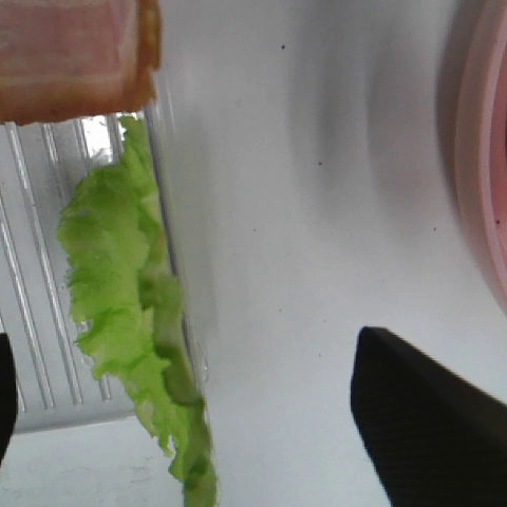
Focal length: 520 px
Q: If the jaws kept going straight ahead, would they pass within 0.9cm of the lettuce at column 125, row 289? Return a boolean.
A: false
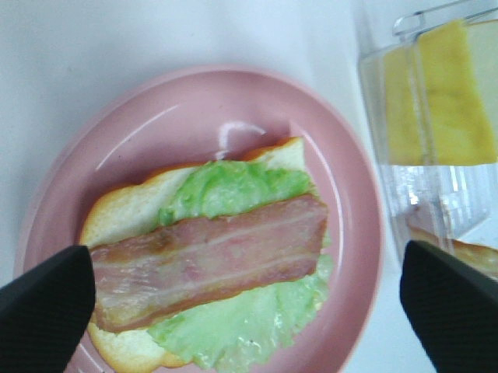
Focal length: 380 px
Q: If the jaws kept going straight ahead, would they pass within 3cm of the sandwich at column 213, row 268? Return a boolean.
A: false
